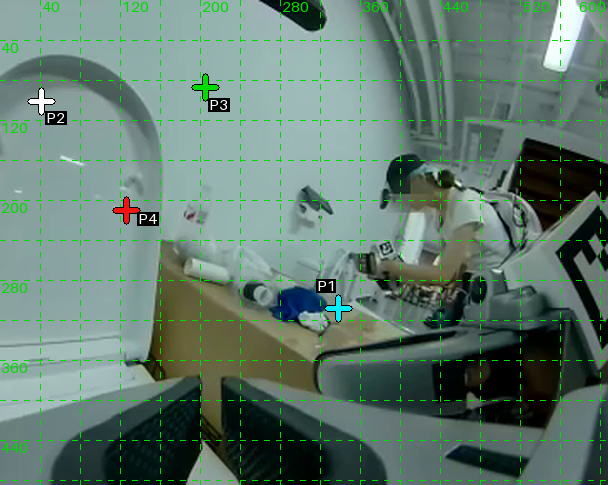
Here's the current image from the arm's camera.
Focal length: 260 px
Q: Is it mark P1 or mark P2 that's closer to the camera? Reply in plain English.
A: Mark P2 is closer.
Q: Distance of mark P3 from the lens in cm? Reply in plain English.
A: It's roughly 71.5 cm from the lens.
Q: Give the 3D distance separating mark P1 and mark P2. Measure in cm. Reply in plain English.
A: They're about 83.8 cm apart.
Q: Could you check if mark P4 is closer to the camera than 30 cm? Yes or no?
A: no
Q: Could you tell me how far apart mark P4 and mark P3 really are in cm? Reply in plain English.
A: Straight line: 54.8 cm.
